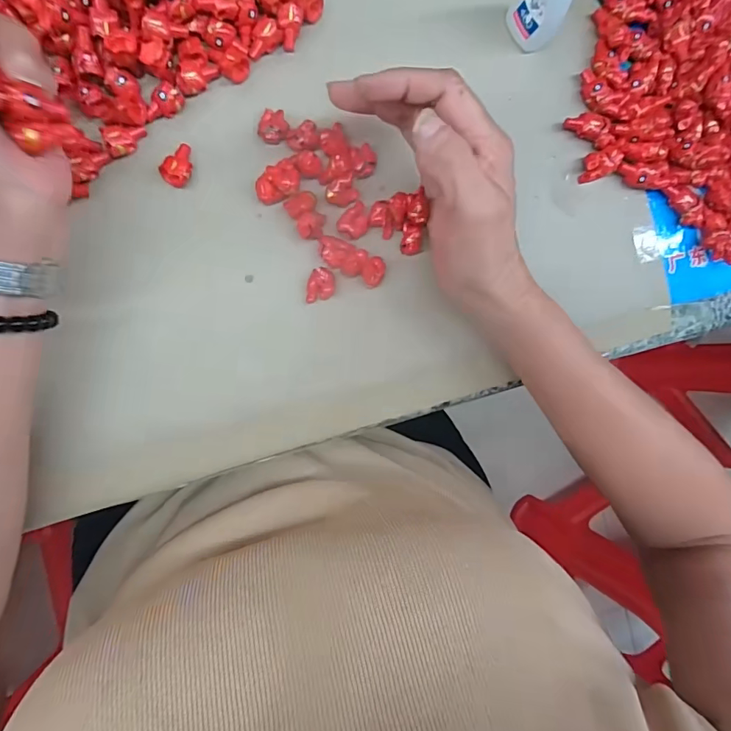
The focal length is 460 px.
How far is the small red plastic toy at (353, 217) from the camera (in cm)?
30.6
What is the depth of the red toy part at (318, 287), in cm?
30.3
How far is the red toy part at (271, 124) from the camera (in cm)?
29.5
